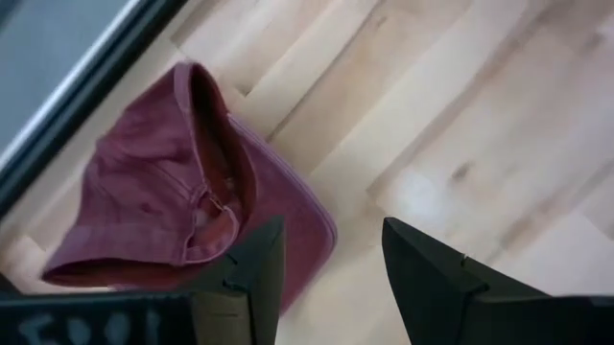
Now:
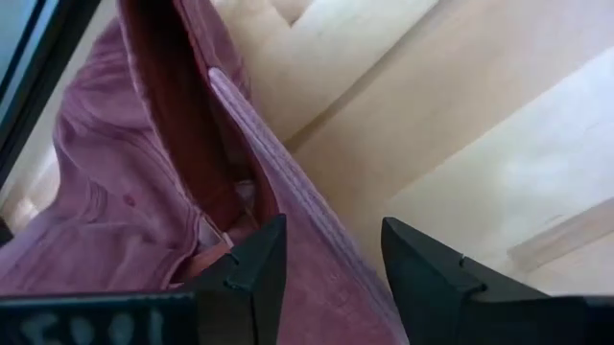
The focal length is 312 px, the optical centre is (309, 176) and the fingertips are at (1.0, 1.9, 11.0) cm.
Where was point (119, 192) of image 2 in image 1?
[134, 202]
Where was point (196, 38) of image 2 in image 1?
[221, 99]
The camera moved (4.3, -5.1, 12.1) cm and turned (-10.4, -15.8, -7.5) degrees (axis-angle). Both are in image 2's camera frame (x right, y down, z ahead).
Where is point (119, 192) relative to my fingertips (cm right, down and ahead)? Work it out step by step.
In image 1: (134, 202)
Lens distortion: small
Without the rotation = (134, 202) rotated by (10.4, 15.8, 7.5) degrees = (235, 130)
Parallax in x = 235 - 119 = 116 px
Pixels from centre = 235 - 309 = -74 px
Depth = (focal length × move right - pixels from centre × move ahead) / parallax = (312 × 4.3 - (-74) × 12.1) / 116 = (1341.6 - (-895.4)) / 116 = 2237 / 116 = 19.3 cm
Right of the camera = (x - centre x) × depth / focal length = (119 - 309) × 19.3 / 312 = -11.8 cm
Down from the camera = (y - centre y) × depth / focal length = (192 - 176) × 19.3 / 312 = 1.0 cm
From the fingertips = (right, down, depth) - fingertips = (-11.8, 1.0, 19.3) - (1.0, 1.9, 11.0) = (-12.8, -0.9, 8.3) cm
If I closed now, would that point be between the fingertips? no
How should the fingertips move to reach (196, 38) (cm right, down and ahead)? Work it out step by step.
In image 1: (221, 99)
Lens distortion: small
Without the rotation = (221, 99) rotated by (10.4, 15.8, 7.5) degrees = (321, 33)
Parallax in x = 321 - 196 = 125 px
Pixels from centre = 321 - 309 = 12 px
Depth = (focal length × move right - pixels from centre × move ahead) / parallax = (312 × 4.3 - 12 × 12.1) / 125 = (1341.6 - 145.2) / 125 = 1196.4 / 125 = 9.6 cm
Right of the camera = (x - centre x) × depth / focal length = (196 - 309) × 9.6 / 312 = -3.5 cm
Down from the camera = (y - centre y) × depth / focal length = (38 - 176) × 9.6 / 312 = -4.2 cm
From the fingertips = (right, down, depth) - fingertips = (-3.5, -4.2, 9.6) - (1.0, 1.9, 11.0) = (-4.5, -6.1, -1.4) cm
If I closed now, would that point be between the fingertips? no
